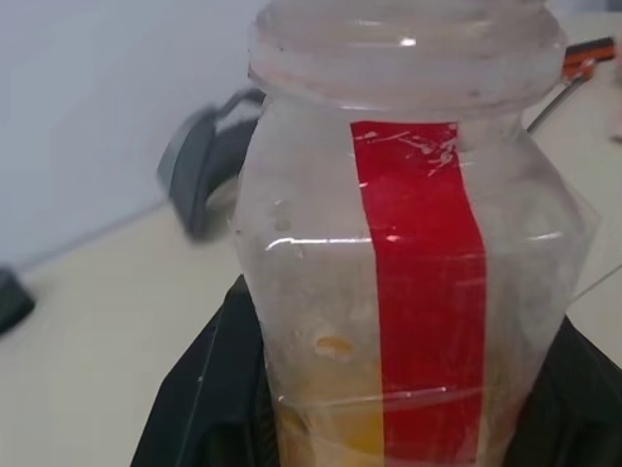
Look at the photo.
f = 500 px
Compute the depth of the point at (531, 370) in camera coordinates.
[A] 6.0 cm [B] 3.1 cm [C] 11.7 cm
[A]
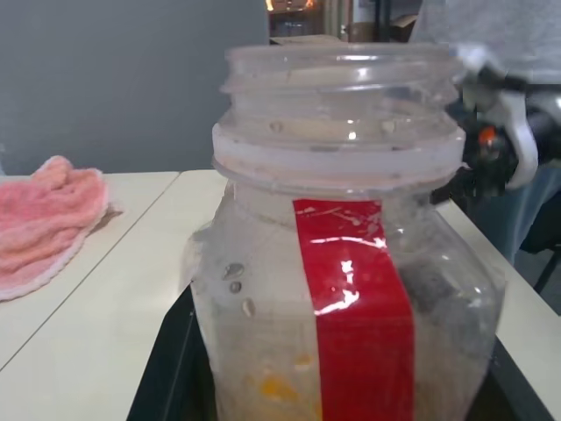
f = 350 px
Compute the depth of the point at (537, 137) in camera coordinates.
[A] 14.1 cm [B] 8.4 cm [C] 23.4 cm [D] 39.0 cm
[C]
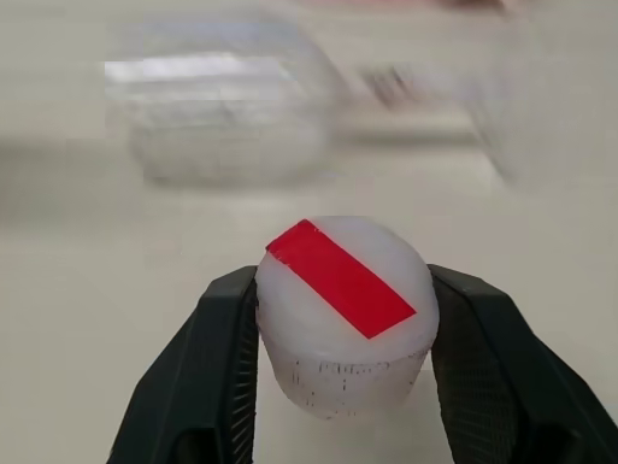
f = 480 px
Compute the depth of the point at (281, 324) in camera coordinates.
[A] 8.2 cm [B] 13.2 cm [C] 21.0 cm [D] 5.1 cm
[A]
